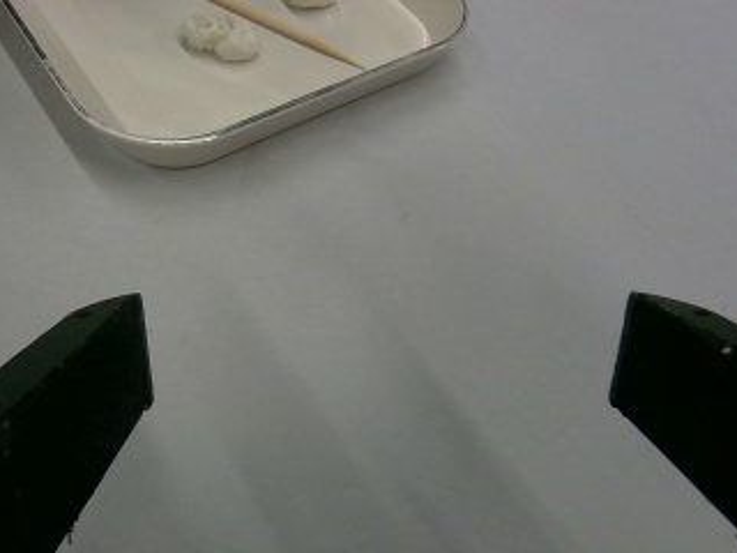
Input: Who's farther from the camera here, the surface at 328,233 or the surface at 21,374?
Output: surface at 328,233
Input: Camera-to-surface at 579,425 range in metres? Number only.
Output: 0.142
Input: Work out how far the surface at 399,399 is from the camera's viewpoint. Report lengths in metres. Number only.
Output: 0.133
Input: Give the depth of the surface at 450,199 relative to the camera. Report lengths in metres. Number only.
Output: 0.171
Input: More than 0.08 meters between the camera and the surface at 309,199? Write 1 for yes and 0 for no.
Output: 1
